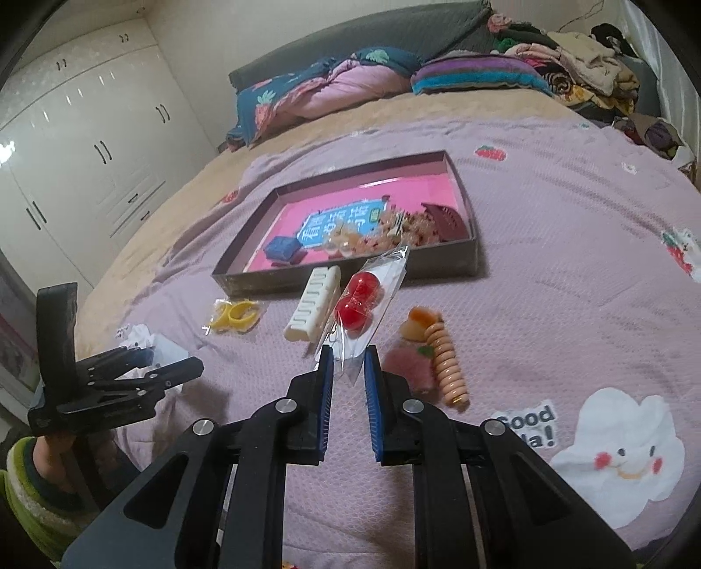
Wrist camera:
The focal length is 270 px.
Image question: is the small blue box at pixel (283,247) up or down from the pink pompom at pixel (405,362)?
Up.
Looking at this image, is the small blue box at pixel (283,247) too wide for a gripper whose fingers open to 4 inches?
Nope.
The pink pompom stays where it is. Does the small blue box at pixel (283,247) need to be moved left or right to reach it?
Right.
